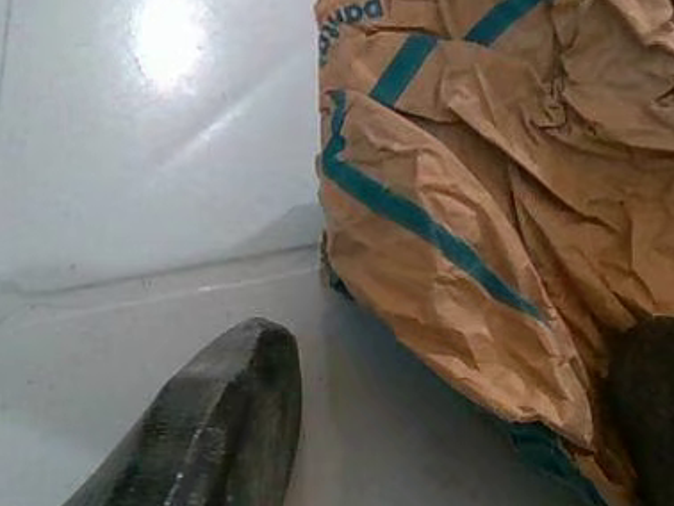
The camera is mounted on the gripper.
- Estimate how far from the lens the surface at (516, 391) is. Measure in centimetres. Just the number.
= 8.9
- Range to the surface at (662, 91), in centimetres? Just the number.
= 10.3
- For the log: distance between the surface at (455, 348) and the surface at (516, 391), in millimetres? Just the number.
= 9
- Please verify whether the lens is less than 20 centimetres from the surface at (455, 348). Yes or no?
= yes
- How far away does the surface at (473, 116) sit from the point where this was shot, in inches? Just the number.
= 4.3
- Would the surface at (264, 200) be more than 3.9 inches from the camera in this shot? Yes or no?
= yes
